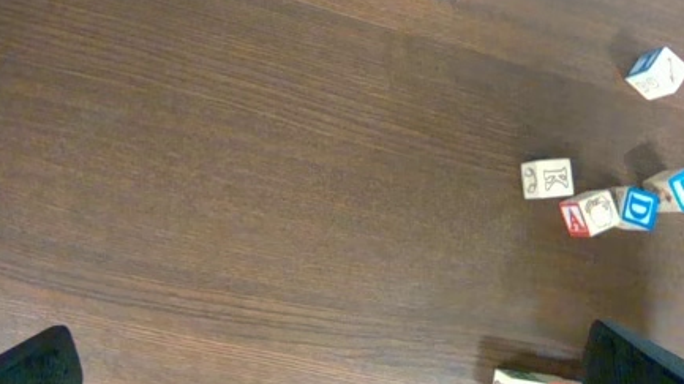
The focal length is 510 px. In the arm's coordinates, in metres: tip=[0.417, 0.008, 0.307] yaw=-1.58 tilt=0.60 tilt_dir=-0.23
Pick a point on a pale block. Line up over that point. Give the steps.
Pale block: pixel (545, 174)
Where the gripper would land: (272, 262)
Offset right in the image ~ 0.217 m
Offset up in the image ~ 0.073 m
Image right, in the arm's axes = (cos(yaw), sin(yaw)) = (cos(-1.58), sin(-1.58)) = (-0.009, -1.000)
Image up, in the arm's axes = (-sin(yaw), cos(yaw)) = (1.000, -0.009)
Move = offset right * image right + offset up * image up = 0.217 * (-0.009, -1.000) + 0.073 * (1.000, -0.009) = (0.071, -0.218) m
Target = tip + move = (0.417, 0.008) + (0.071, -0.218) = (0.488, -0.210) m
Distance to move = sqrt(0.071**2 + (-0.218)**2) = 0.229 m
Lined up to begin with (within 0.02 m)? 0.229 >= 0.02, so no
